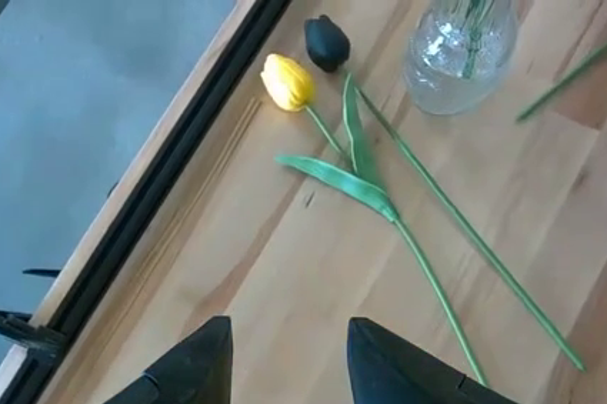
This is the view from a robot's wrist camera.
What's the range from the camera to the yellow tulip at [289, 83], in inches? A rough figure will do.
14 inches
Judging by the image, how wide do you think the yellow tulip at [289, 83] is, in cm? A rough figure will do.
3 centimetres
